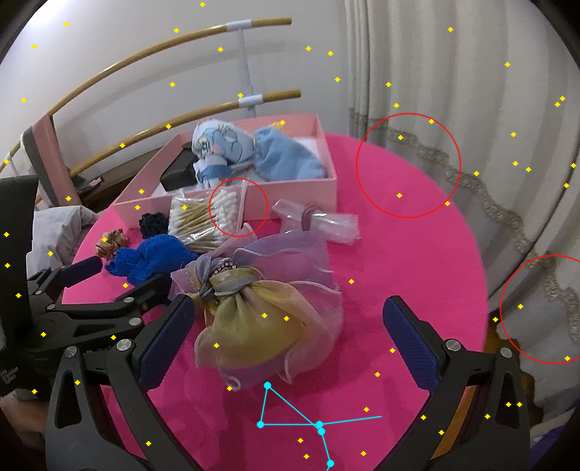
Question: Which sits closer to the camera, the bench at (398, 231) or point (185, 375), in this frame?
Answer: point (185, 375)

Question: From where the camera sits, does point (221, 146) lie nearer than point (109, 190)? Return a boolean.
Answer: True

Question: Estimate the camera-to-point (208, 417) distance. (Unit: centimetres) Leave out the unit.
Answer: 11.3

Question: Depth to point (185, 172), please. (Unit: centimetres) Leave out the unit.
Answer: 30.1

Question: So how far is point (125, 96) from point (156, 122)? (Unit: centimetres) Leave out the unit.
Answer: 33.9

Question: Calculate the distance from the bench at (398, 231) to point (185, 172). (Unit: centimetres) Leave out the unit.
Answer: 29.8

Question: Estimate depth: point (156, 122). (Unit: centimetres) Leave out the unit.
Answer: 124.4

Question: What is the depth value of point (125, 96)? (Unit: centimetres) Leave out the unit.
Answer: 100.9

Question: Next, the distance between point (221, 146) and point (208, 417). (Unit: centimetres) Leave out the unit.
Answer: 27.5

